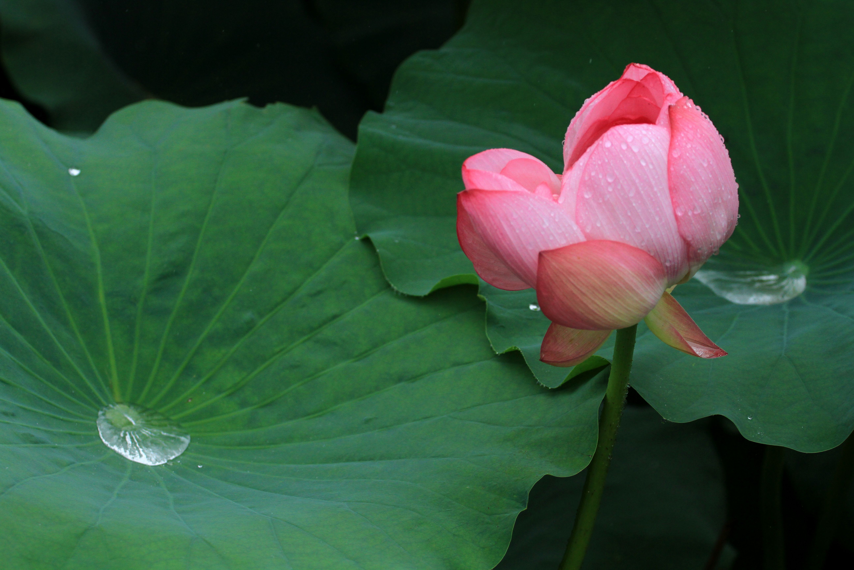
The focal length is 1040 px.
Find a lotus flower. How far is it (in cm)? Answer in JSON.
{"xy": [605, 217], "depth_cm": 48.2}
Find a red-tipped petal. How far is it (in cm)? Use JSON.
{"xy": [700, 183], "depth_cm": 48.3}
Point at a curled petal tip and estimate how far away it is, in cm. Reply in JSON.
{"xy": [598, 284], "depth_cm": 47.9}
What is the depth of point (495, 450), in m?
0.61
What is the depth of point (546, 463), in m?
0.59
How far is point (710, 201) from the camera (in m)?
0.49
